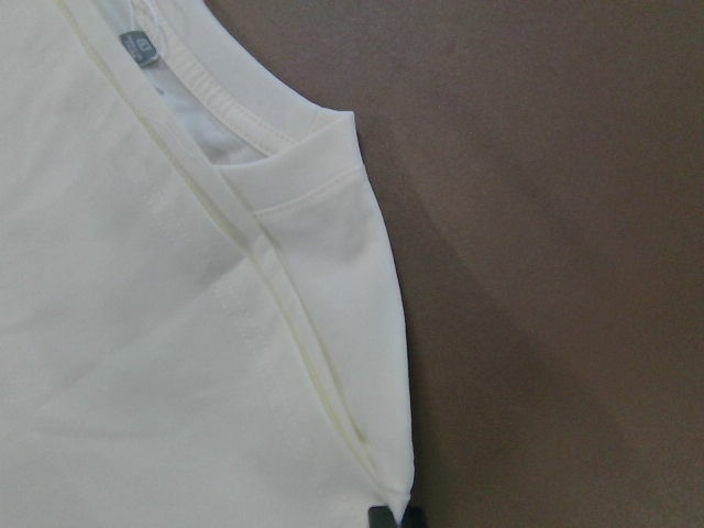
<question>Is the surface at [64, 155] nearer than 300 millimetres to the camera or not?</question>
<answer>yes</answer>
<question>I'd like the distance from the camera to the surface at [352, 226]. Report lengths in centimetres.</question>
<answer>19.0 centimetres</answer>
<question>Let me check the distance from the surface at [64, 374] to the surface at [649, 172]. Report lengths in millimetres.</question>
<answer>242 millimetres</answer>
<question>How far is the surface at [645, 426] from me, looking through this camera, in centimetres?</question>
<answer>17.9 centimetres</answer>
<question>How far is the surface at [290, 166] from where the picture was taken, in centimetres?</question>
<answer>19.5 centimetres</answer>
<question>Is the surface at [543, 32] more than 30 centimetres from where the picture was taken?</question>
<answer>no</answer>
